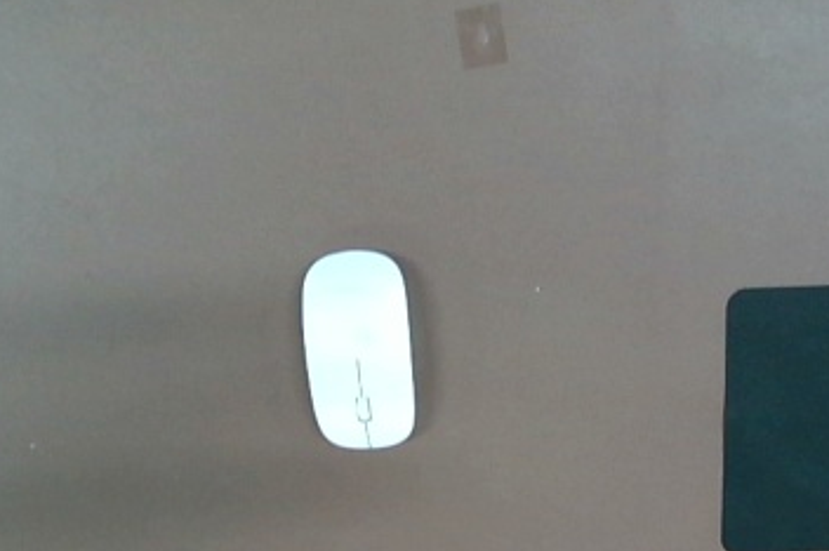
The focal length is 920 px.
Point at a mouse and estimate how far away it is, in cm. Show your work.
Location: (361, 354)
Opposite edges: (350, 250), (365, 447)
Size in the image = √((365 - 350)² + (447 - 250)²) = 198 px
Physical size ≈ 11.3 cm
Distance from the camera = focal length · physical size / size in the image = 920 · 11.3 / 198 = 52.5 cm
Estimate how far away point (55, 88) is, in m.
0.482
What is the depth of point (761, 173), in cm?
49.5
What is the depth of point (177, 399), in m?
0.529
